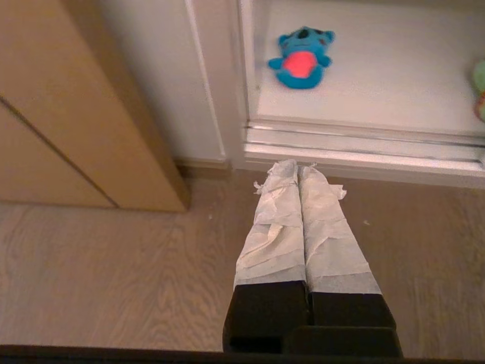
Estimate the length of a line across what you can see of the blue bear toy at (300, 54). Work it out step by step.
Actual size ≈ 15.2 cm
Edge pixels: (294, 88), (306, 27)
Apparent size = sqrt((306 - 294)^2 + (88 - 27)^2) = 62 px
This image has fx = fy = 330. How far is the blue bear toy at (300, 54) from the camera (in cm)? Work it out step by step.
Depth = focal length * actual size / apparent size = 330 * 15.2 / 62 = 80.9 cm
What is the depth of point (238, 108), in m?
0.589
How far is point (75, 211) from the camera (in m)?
0.744
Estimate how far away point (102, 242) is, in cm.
71.4
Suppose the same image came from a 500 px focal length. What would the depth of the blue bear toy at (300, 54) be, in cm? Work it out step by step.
Depth = focal length * actual size / apparent size = 500 * 15.2 / 62 = 122.6 cm
